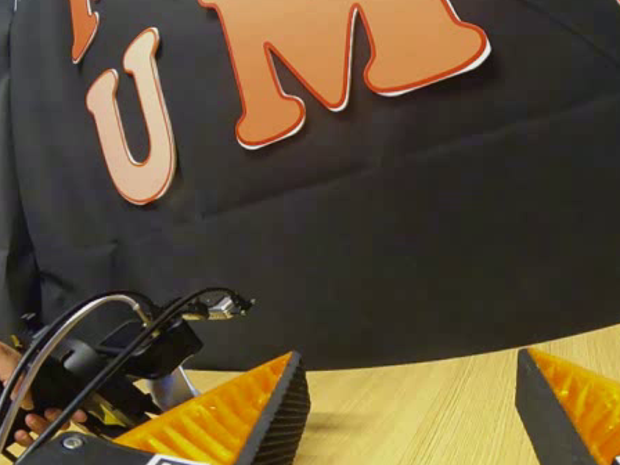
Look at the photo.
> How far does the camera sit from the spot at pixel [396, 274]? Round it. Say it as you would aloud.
Fifty-five centimetres
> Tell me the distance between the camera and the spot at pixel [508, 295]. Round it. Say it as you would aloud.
Forty-eight centimetres
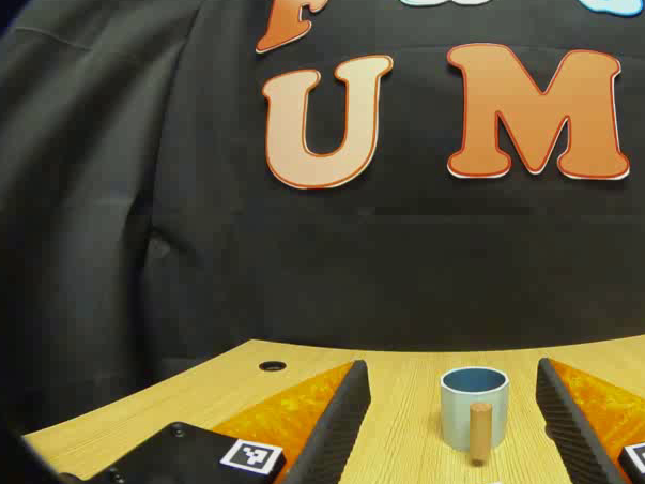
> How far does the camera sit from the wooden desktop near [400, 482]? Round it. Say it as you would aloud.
Twenty-eight centimetres
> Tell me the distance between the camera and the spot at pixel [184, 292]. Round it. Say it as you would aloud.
Seventy-nine centimetres
